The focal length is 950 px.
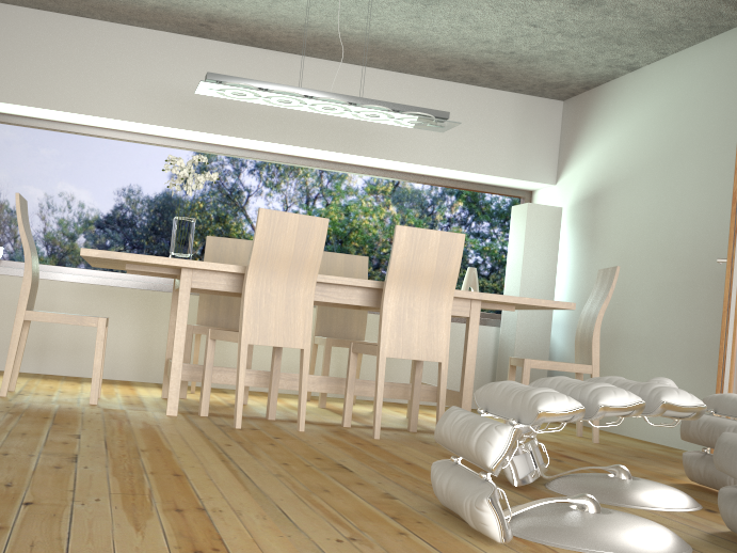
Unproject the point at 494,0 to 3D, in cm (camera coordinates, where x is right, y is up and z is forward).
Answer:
(72, 157, 545)

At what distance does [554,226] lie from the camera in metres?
6.96

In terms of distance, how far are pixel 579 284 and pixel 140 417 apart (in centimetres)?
371

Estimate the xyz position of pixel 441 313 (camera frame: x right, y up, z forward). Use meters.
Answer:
(0.35, -0.18, 4.62)

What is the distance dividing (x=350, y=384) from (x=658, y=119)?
9.31 ft

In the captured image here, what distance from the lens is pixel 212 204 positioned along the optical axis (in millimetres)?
7102

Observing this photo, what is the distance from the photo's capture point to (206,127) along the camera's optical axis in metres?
6.68

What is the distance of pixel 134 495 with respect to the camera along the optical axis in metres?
2.49

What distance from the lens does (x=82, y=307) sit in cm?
640

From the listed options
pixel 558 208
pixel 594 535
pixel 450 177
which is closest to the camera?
pixel 594 535

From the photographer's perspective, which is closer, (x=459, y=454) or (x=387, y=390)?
(x=459, y=454)

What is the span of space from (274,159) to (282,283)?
293 centimetres

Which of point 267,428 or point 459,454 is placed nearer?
point 459,454

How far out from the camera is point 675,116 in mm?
6009

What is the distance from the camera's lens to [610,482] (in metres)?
3.34

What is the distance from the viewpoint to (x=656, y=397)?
96.0 inches

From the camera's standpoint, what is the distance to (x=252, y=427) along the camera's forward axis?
4398mm

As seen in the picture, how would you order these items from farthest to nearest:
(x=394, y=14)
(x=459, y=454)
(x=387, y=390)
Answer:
(x=394, y=14)
(x=387, y=390)
(x=459, y=454)

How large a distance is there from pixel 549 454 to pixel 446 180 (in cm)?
346

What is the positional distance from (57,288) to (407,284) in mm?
2922

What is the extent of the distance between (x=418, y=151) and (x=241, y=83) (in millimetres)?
2290

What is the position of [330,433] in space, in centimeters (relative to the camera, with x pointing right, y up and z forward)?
(-18, -75, 447)

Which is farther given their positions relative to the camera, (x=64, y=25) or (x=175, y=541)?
(x=64, y=25)
